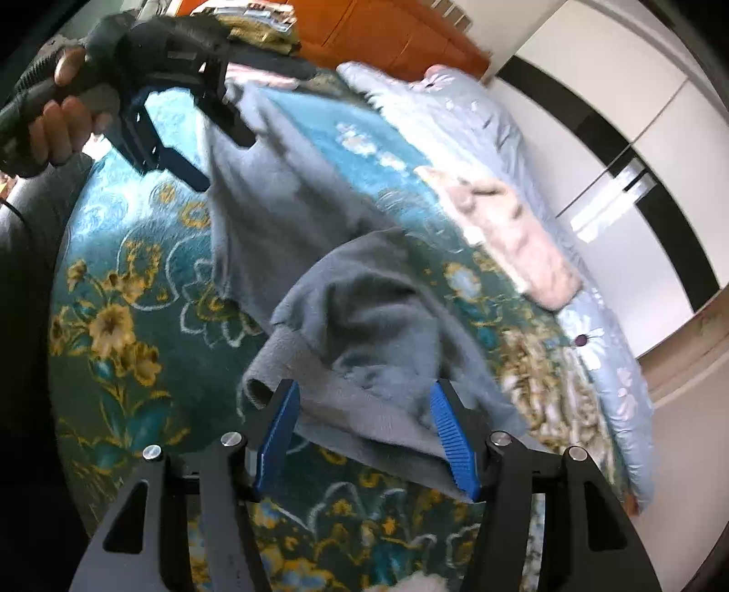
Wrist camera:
the grey sweatshirt located at 364,328 range from camera	19 cm
the pink garment located at 515,237 range from camera	56 cm
the spot at 353,96 range from camera	79 cm
the spot at 194,470 range from camera	6 cm
the spot at 288,152 range from camera	34 cm
the spot at 513,132 range from camera	93 cm
